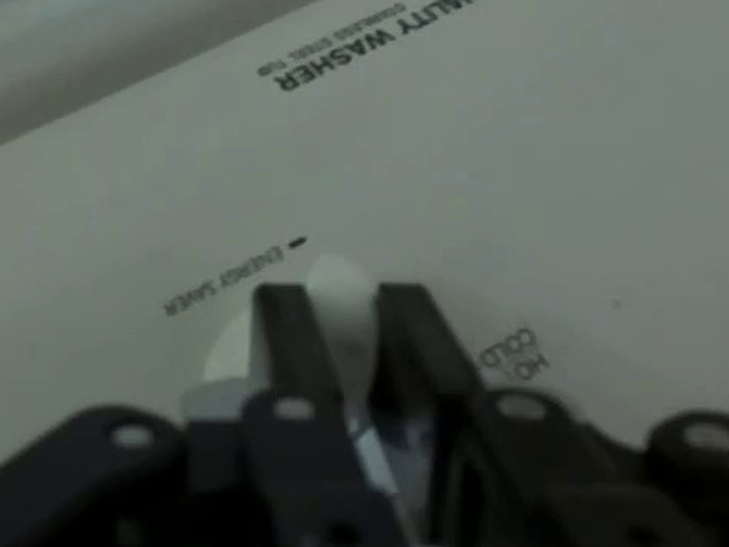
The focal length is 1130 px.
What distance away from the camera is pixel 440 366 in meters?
0.14

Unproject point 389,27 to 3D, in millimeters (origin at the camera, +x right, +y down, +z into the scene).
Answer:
(5, -51, 240)

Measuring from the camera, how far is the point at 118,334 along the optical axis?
19.3 cm

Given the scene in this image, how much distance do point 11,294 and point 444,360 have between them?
0.285 feet

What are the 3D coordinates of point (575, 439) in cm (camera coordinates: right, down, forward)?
(2.2, 1.8, 13.1)

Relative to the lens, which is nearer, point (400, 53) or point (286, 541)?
point (286, 541)

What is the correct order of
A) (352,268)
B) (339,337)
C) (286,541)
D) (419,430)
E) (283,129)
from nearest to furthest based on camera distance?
(286,541), (419,430), (339,337), (352,268), (283,129)

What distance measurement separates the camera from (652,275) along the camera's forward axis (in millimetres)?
217

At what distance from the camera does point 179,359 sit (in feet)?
0.63

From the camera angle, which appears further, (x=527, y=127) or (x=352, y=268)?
(x=527, y=127)

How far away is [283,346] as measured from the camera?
14.8 centimetres

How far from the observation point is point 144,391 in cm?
18.8

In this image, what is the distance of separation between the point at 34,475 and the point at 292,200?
11.1 centimetres

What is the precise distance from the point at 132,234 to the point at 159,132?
0.98 inches

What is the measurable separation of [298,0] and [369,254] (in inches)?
3.63

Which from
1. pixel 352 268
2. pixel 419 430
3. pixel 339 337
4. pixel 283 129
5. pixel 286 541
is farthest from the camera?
pixel 283 129

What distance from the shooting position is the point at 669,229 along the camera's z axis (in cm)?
22.3

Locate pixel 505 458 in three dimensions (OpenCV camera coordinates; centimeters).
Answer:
(1.4, 1.9, 12.3)

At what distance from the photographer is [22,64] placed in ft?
0.78

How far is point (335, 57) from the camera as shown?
0.767 feet

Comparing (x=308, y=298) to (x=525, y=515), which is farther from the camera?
(x=308, y=298)

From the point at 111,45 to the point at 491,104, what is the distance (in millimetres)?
84

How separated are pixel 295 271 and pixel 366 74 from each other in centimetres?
5.0
